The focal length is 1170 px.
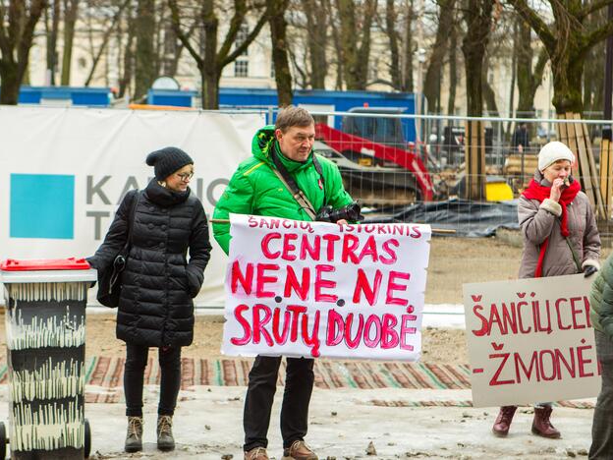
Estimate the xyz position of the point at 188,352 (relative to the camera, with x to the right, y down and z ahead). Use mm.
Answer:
(-1021, 1054, 10110)

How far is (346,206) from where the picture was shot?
638 centimetres

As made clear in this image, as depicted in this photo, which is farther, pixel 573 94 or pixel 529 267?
pixel 573 94

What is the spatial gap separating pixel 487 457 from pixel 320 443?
98cm

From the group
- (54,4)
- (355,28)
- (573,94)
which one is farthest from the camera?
(355,28)

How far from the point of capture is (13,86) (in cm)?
2232

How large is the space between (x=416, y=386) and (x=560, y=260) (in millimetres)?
2244

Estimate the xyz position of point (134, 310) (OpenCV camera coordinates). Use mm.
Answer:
(-938, 435, 6376)

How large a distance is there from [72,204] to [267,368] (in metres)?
5.25

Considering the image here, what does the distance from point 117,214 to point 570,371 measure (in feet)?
9.42

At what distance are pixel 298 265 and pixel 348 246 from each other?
0.29m

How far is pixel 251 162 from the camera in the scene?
6209mm

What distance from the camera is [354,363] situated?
9.89 m

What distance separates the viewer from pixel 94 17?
123ft

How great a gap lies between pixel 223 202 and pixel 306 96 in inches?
1137

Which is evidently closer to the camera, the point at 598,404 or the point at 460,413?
the point at 598,404

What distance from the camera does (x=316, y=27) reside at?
37160 mm

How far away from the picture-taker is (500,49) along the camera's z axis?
36.5m

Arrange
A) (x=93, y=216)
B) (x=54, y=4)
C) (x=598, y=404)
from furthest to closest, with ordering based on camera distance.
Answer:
(x=54, y=4) → (x=93, y=216) → (x=598, y=404)

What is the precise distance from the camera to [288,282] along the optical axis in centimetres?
633

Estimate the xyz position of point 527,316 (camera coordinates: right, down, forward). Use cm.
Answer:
(133, 52, 710)

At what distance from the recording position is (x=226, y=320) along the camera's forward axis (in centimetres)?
625

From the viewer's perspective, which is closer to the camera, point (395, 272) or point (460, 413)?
point (395, 272)
